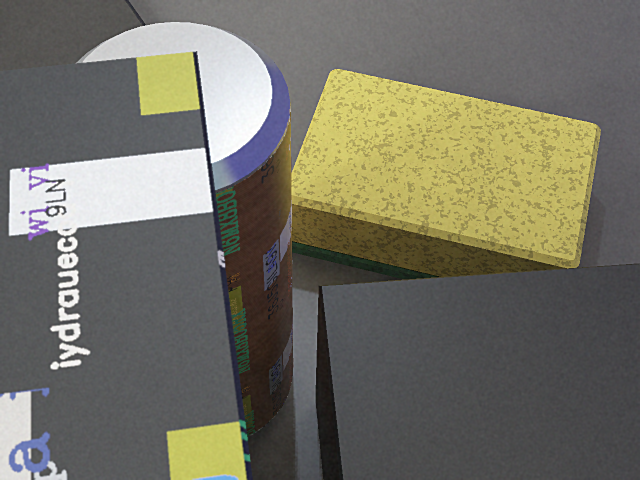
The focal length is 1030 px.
**Question:** I want the one farther from the camera, the surface at [360, 302] or the sponge located at [439, 182]. Answer in JSON.
**Answer:** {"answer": "sponge located at [439, 182]"}

**Question:** distance camera the surface at [394, 218]
Give it in centimetres. Answer in JSON.
**Answer:** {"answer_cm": 33.5}

**Question:** Determine whether the surface at [519, 265] or the surface at [547, 23] is closer to the camera. Answer in JSON.
**Answer:** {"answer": "surface at [519, 265]"}

**Question:** How far is the surface at [394, 218] to the surface at [547, 23] (centimetres)? Answer in JSON.
**Answer:** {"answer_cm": 14.9}

**Question:** ok so the surface at [169, 341] and the surface at [272, 347], which one is further away from the camera in this shot
Answer in JSON.
**Answer:** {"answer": "surface at [272, 347]"}

